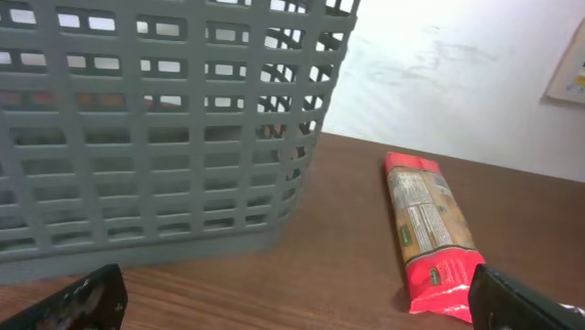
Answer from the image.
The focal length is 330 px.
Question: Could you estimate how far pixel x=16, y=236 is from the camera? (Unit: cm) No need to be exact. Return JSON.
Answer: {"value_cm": 24}

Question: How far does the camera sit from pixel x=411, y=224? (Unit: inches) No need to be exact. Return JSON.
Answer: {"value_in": 15}

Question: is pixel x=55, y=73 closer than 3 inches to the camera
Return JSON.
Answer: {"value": false}

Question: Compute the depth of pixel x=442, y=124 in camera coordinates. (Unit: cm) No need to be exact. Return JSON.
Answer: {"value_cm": 59}

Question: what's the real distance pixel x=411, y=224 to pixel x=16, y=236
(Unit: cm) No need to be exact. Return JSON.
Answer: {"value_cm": 35}

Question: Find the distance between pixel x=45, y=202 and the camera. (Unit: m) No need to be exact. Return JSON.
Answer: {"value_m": 0.23}

